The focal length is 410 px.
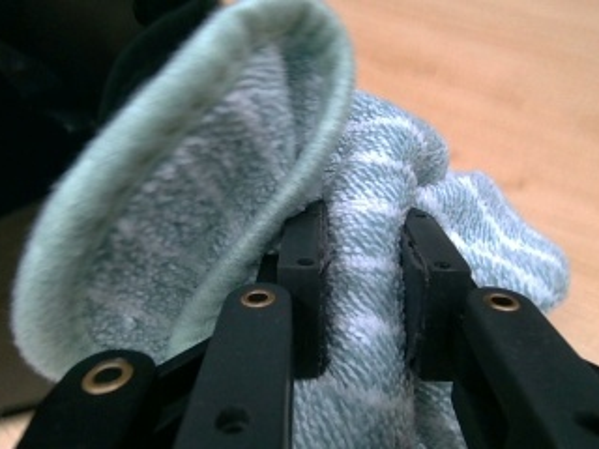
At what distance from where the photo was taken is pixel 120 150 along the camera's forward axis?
80mm

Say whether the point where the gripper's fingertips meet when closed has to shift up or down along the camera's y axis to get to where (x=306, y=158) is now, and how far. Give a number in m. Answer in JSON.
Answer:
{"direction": "up", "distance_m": 0.023}

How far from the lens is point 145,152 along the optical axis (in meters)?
0.082

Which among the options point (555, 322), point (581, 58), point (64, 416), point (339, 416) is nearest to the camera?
point (64, 416)

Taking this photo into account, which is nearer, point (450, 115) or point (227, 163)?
point (227, 163)

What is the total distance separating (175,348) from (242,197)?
40 mm

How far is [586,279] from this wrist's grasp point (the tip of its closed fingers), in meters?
0.101

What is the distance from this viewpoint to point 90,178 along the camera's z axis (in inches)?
3.11

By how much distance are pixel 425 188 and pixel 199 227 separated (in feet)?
0.250

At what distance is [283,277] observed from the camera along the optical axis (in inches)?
3.03

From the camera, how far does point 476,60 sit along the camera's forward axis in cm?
24.0

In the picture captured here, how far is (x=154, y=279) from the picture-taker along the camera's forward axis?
94 millimetres

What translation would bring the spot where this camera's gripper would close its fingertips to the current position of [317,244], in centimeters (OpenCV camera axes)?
(-1.2, -0.2, -2.8)

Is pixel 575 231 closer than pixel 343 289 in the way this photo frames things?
No

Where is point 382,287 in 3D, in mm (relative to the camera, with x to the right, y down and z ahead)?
(18, 14, 88)

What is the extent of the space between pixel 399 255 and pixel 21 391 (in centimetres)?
13.6

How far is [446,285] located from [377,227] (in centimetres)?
2.4

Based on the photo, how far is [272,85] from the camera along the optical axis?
9.1cm

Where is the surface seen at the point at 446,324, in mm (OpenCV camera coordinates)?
(28, 19, 77)

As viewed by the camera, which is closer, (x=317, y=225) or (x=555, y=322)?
(x=317, y=225)

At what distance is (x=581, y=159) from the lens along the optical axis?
0.604 feet

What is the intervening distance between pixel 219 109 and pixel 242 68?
0.40 inches

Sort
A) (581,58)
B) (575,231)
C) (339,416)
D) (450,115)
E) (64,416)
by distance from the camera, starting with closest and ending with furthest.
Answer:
(64,416) → (339,416) → (575,231) → (450,115) → (581,58)

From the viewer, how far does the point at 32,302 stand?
0.276 feet

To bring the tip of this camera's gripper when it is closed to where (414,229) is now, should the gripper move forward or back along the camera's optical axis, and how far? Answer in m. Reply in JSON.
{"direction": "back", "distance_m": 0.020}

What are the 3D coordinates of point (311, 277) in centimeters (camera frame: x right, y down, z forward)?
(0.2, 1.0, 7.6)

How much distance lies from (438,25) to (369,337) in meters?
0.258
